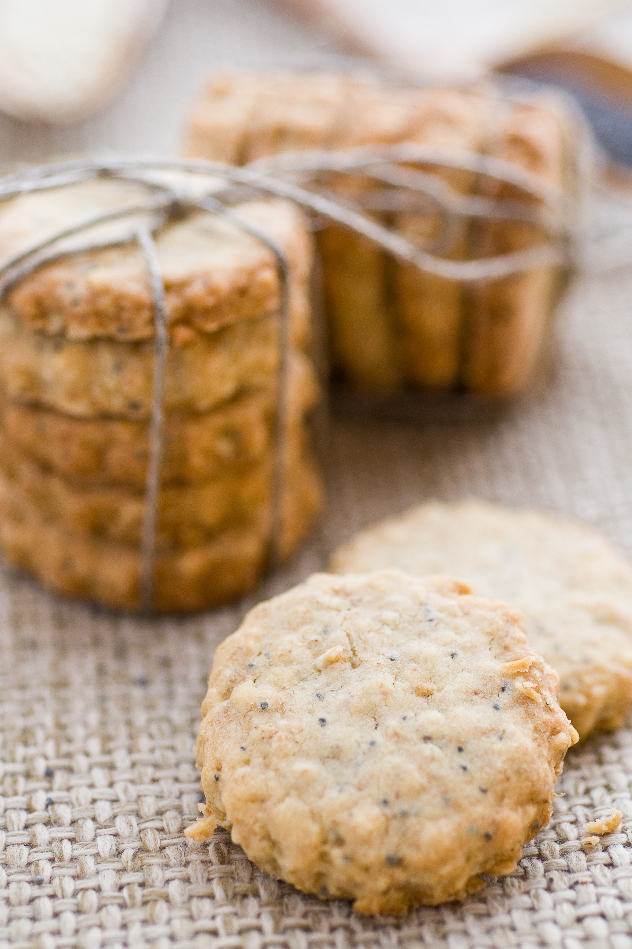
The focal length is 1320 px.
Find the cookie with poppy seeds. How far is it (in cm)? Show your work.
Position in the image: (380, 738)
Opposite edges: (200, 738), (573, 741)
Size in pixels = sqrt((573 - 200)^2 + (741 - 738)^2) = 373 px
True size ≈ 5.9 cm
Depth = focal length * true size / size in pixels = 1320 * 5.9 / 373 = 20.9 cm
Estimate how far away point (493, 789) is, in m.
0.203
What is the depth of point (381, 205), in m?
0.299
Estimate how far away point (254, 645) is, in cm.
22.4
